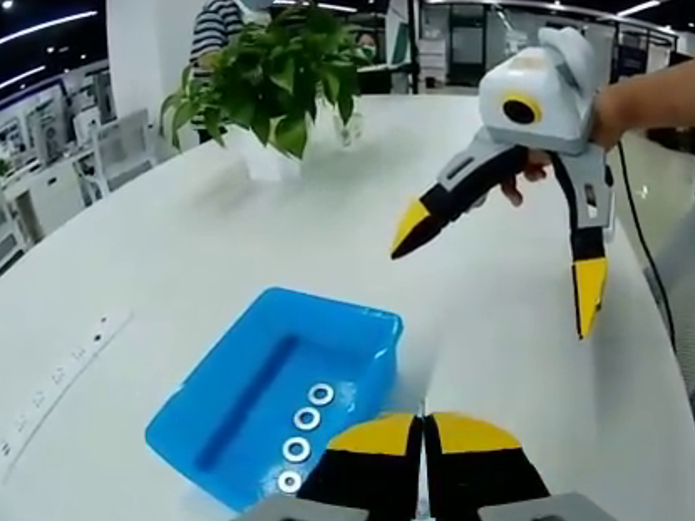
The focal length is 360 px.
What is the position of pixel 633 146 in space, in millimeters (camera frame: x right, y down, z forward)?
(3642, -1523, 3311)

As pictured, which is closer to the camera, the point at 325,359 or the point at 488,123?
the point at 488,123

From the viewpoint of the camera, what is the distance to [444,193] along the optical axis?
0.26 metres

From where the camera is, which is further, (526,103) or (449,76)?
(449,76)

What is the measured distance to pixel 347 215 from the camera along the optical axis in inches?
20.22

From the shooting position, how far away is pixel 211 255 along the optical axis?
46.6 centimetres

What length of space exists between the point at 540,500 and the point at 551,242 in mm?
411

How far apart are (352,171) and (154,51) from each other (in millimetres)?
2826

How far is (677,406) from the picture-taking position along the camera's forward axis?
0.556 ft

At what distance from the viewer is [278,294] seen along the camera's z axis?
29.1 centimetres

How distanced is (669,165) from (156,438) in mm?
4770

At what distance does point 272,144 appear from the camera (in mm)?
576

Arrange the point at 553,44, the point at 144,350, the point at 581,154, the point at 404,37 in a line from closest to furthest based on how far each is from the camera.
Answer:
the point at 553,44 → the point at 581,154 → the point at 144,350 → the point at 404,37

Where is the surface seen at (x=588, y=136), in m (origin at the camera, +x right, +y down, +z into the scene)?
(0.168, -0.091, 0.198)

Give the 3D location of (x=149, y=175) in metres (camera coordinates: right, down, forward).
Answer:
(-0.600, -0.241, 0.915)

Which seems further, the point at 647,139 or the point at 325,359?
the point at 647,139

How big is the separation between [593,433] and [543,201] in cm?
39.7

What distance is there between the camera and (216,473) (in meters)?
0.20

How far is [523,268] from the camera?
356mm

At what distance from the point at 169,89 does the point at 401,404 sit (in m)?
3.18

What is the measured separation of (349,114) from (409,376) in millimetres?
523

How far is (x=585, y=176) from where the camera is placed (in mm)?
195

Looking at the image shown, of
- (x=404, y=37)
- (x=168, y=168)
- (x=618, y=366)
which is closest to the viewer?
(x=618, y=366)
